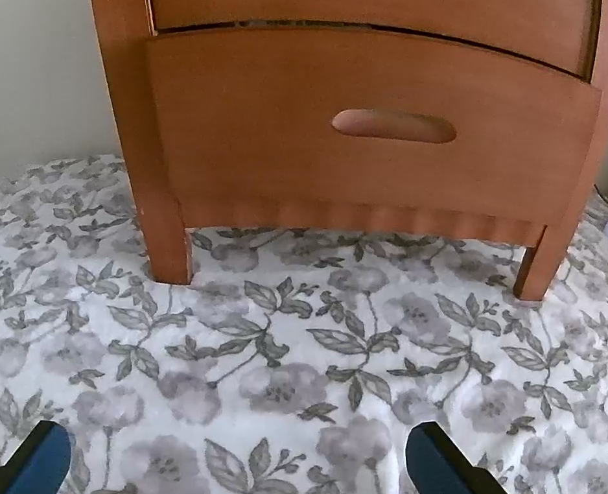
Guess how far the surface at <8, 211> is from the lens. Answer: Approx. 41.5 cm
Guess how far the surface at <402, 404> is from the lens. Answer: Approx. 23.7 cm
Guess how far the surface at <345, 132> is from the lens. Answer: Approx. 25.9 cm
Guess how far the surface at <255, 476> is from the lens. Answer: Approx. 19.6 cm
Guess how far the surface at <4, 414> is from the lens. Answer: Approx. 20.4 cm
Guess how far the surface at <267, 164> is from the lens. Answer: Approx. 27.2 cm
What is the direct line distance between the surface at <4, 414> and the surface at <8, 211>? Answer: Approx. 32.3 cm
